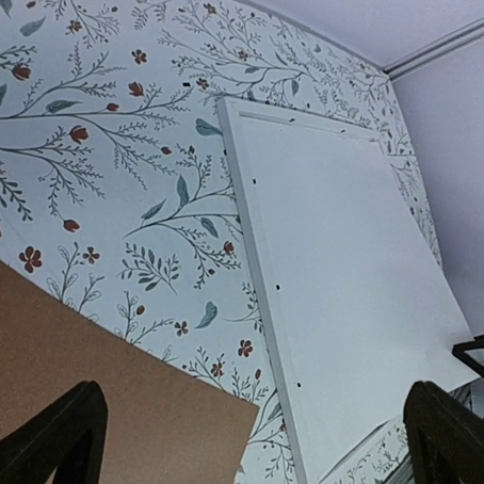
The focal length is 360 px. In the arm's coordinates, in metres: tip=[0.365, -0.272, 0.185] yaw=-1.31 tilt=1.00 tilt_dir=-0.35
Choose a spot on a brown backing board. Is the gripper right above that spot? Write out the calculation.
Brown backing board: at (0, 348)
Where the gripper would land: (83, 358)
Error right in the picture ≈ -0.060 m
Error up in the picture ≈ 0.001 m
Picture right, in the arm's axes = (cos(yaw), sin(yaw)) = (cos(-1.31), sin(-1.31)) = (0.258, -0.966)
Picture up, in the arm's axes = (-sin(yaw), cos(yaw)) = (0.966, 0.258)
Move = error right * picture right + error up * picture up = -0.060 * (0.258, -0.966) + 0.001 * (0.966, 0.258) = (-0.015, 0.058) m
Target = tip + move = (0.365, -0.272) + (-0.015, 0.058) = (0.350, -0.214) m
Distance to move = sqrt((-0.015)^2 + 0.058^2) = 0.060 m
Lined up (within 0.02 m)? 0.060 >= 0.02, so no
